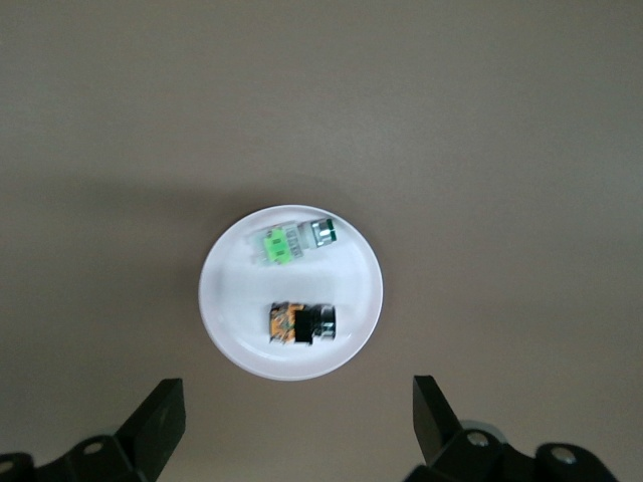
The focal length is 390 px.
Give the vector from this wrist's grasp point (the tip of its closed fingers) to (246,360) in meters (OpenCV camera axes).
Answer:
(-0.070, 0.064, 0.243)

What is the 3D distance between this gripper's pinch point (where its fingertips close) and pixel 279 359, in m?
0.26

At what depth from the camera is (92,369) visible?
1.344ft

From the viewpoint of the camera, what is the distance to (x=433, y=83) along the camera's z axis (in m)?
0.38

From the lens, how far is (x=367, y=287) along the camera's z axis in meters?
0.41

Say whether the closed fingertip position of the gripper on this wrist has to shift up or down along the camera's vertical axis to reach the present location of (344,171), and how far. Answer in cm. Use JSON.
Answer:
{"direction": "up", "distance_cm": 13.2}

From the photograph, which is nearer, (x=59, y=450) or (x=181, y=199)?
(x=181, y=199)

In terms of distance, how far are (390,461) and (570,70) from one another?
471 millimetres

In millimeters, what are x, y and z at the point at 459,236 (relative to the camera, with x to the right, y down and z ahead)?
(144, -7, 413)

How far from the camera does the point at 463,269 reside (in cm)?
42.0

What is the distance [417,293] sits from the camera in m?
0.42

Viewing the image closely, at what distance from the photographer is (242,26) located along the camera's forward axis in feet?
1.18

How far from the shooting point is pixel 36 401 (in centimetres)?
41.1

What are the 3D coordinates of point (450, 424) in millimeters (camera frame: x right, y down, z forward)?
(38, 54, 114)

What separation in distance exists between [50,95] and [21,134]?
0.05m

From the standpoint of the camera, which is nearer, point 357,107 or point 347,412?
point 357,107

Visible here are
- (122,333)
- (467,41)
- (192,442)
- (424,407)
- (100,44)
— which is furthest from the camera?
(192,442)

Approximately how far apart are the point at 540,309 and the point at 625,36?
29.3 centimetres

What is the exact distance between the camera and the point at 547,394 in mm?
456

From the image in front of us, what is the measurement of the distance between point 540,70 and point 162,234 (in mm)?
414

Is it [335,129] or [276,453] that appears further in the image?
[276,453]

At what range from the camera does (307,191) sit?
393 millimetres

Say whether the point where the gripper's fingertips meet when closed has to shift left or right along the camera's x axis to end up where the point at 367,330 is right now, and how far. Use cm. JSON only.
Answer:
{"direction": "right", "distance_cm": 5.7}

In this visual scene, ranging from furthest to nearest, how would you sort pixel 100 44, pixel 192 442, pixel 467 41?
pixel 192 442
pixel 467 41
pixel 100 44

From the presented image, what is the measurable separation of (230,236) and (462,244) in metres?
0.24

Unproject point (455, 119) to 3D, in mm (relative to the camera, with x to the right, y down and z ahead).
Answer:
(133, -124, 390)

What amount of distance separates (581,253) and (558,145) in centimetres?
12.3
